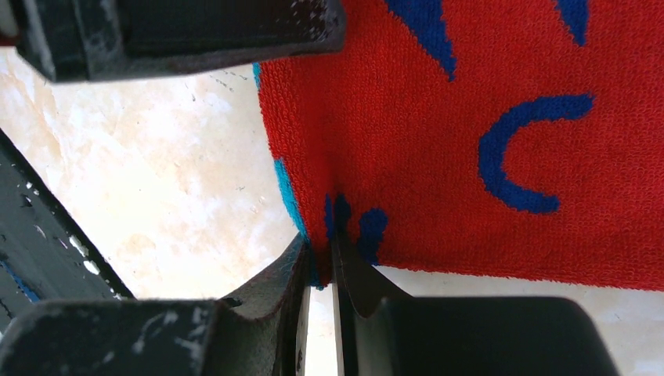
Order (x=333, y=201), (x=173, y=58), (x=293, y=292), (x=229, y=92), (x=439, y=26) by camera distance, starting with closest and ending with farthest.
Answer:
1. (x=173, y=58)
2. (x=293, y=292)
3. (x=439, y=26)
4. (x=333, y=201)
5. (x=229, y=92)

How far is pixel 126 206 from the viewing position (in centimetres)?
18.9

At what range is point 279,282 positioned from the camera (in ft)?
0.289

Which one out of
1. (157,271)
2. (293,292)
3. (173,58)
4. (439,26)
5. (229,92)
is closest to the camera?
(173,58)

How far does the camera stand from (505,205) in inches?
4.42

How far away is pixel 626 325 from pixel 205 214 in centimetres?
18.6

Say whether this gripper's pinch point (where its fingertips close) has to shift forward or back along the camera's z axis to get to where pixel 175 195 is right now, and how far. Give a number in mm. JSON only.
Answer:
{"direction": "forward", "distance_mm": 28}

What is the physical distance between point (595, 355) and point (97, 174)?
225mm

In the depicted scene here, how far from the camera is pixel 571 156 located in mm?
104

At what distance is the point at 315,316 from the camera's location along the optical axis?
167mm

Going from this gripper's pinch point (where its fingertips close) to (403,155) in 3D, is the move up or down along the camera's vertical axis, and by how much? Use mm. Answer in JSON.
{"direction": "up", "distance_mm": 33}

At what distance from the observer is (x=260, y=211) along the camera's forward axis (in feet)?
0.535

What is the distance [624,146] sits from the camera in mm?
99

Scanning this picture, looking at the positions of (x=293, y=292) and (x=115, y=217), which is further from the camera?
(x=115, y=217)

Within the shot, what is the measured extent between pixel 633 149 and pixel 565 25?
4.1cm

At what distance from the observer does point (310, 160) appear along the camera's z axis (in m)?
0.120

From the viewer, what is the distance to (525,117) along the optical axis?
0.349ft

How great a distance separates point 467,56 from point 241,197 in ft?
0.374

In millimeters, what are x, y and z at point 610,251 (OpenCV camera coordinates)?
(86, 19, 103)

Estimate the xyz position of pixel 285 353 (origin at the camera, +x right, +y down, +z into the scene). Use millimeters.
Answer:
(-9, 31, 63)

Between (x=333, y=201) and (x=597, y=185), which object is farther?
(x=333, y=201)

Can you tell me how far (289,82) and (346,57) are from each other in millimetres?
23

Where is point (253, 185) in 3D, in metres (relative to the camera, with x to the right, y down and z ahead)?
(-0.038, -0.002, 0.161)

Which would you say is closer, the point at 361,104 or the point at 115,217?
the point at 361,104

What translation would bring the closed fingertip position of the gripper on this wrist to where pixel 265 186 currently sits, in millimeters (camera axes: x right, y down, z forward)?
(-28, -22, 10)

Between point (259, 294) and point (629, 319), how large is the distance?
0.139 m

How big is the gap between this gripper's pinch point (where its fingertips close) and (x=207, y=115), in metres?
0.080
